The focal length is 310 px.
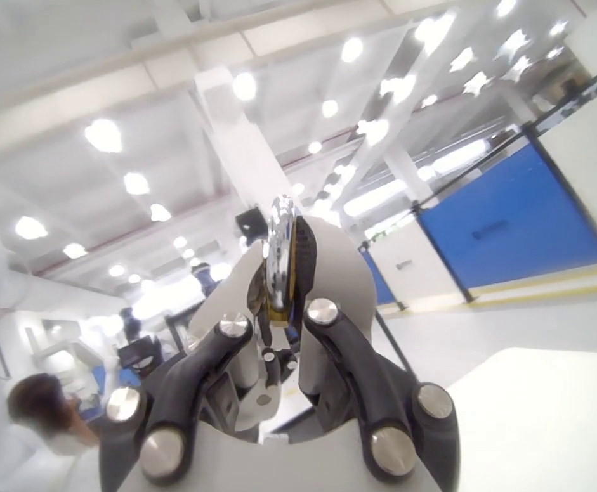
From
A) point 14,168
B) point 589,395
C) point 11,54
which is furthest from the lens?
point 14,168

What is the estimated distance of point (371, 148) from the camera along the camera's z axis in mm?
5223

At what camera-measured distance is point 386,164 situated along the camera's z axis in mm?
5959

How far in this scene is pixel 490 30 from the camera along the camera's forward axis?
13.554 ft

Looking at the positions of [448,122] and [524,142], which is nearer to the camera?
[524,142]

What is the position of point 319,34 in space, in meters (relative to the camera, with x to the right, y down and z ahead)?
(0.199, -2.062, 2.936)

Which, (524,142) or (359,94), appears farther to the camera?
(359,94)

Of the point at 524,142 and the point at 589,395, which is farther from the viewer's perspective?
the point at 524,142

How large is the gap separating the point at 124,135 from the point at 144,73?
82.2 cm

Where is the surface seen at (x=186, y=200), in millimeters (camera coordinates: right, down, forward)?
(-1752, -709, 4681)

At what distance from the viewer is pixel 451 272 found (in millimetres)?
3380

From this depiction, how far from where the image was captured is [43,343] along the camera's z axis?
149.20 inches

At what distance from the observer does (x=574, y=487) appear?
0.951 feet

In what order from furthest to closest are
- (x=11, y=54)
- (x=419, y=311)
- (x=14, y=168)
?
(x=419, y=311) > (x=14, y=168) > (x=11, y=54)

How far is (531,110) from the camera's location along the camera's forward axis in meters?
5.12

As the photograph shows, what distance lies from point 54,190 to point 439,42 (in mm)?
4960

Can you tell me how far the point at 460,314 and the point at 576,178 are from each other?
1.62 m

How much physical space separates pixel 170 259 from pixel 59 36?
405.0 cm

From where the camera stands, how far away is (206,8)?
8.715 feet

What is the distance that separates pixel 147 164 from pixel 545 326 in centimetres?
414.2

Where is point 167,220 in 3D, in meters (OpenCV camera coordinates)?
(-2.111, -0.396, 4.810)

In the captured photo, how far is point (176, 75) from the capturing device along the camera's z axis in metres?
2.66

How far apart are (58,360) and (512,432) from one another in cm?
469.1
